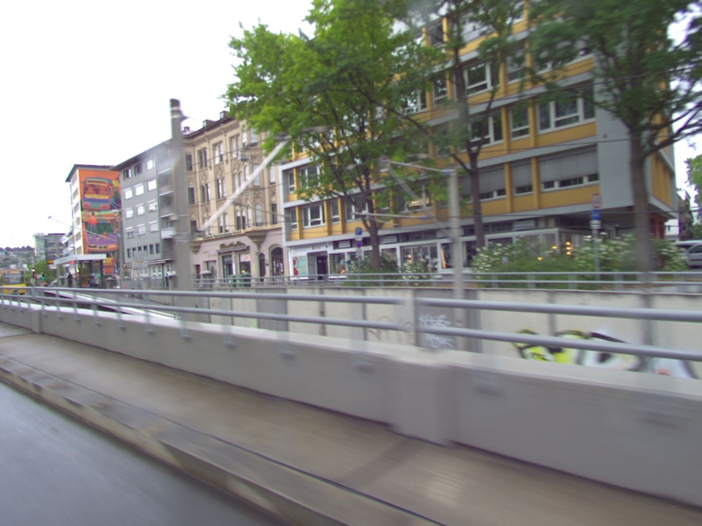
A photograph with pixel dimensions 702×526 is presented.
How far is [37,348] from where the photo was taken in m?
8.41

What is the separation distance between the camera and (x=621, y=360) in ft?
33.9

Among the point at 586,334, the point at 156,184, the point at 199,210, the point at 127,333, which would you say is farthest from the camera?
the point at 156,184

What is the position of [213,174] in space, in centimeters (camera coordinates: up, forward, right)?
(928, 5111, -1476)

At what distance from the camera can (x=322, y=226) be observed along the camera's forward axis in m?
46.0

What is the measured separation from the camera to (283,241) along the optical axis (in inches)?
1677

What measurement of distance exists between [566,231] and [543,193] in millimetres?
2833

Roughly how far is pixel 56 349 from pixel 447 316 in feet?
30.2

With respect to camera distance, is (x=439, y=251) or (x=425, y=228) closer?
(x=425, y=228)

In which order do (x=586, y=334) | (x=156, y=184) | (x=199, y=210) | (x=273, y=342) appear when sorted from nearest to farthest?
(x=586, y=334) < (x=273, y=342) < (x=199, y=210) < (x=156, y=184)

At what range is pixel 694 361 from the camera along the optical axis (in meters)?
9.49

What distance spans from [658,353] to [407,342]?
246 inches

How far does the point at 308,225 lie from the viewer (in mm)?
41243

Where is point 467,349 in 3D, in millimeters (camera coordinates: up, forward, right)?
(-2193, 12453, 3013)

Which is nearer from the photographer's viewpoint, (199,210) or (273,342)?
(273,342)

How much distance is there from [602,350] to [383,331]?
6.09 metres

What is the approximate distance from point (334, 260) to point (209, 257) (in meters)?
19.1

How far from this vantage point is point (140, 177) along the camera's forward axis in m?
63.5

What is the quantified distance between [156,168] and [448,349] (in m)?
56.4

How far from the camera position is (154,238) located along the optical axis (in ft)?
202

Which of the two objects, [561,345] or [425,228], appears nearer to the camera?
[561,345]

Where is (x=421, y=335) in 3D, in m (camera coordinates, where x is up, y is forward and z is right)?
(-2.02, 13.76, 2.00)

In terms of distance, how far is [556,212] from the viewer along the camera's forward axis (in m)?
26.5
